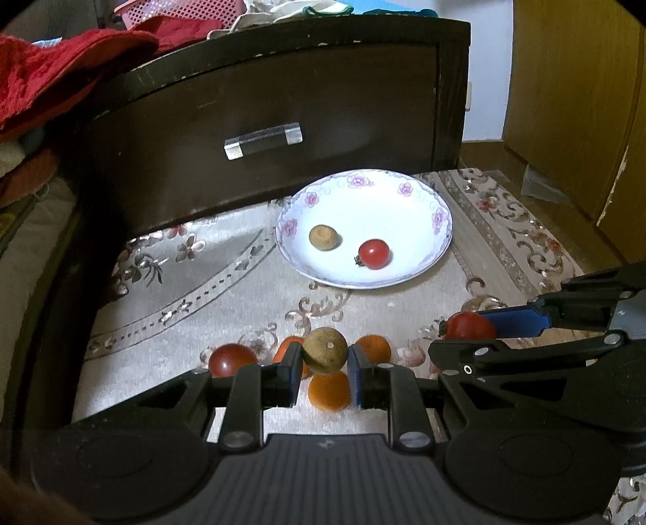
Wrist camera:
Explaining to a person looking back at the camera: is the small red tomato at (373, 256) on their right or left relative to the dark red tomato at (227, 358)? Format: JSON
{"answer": "left"}
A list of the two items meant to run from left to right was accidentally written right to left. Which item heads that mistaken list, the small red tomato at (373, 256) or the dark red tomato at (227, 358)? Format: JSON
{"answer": "the small red tomato"}
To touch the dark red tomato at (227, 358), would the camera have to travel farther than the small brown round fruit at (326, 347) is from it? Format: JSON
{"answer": "yes"}
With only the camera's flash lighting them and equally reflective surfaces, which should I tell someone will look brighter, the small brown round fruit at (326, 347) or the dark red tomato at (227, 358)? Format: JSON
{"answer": "the small brown round fruit"}
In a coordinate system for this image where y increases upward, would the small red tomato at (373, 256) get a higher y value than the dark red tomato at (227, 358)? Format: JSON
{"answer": "yes"}
